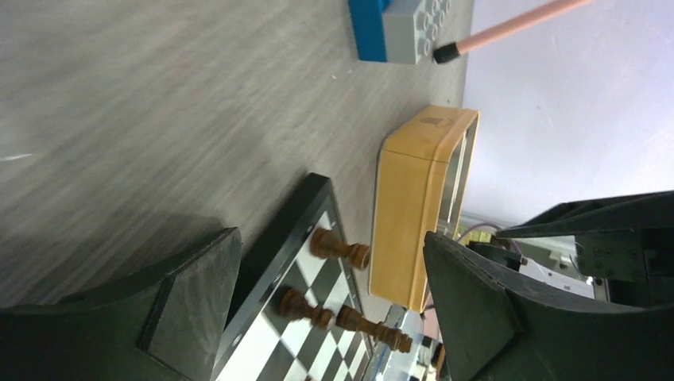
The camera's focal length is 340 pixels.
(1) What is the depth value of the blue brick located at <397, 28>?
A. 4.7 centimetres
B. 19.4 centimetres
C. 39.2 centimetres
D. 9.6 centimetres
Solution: B
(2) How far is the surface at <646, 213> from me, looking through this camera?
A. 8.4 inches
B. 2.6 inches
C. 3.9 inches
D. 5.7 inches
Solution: A
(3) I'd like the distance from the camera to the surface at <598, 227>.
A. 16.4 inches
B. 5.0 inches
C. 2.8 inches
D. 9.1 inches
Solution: D
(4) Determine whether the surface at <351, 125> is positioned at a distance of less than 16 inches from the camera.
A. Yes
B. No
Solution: A
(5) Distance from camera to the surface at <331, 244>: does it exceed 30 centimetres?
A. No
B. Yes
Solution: A
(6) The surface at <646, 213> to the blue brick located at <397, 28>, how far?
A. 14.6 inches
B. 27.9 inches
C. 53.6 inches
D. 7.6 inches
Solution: D
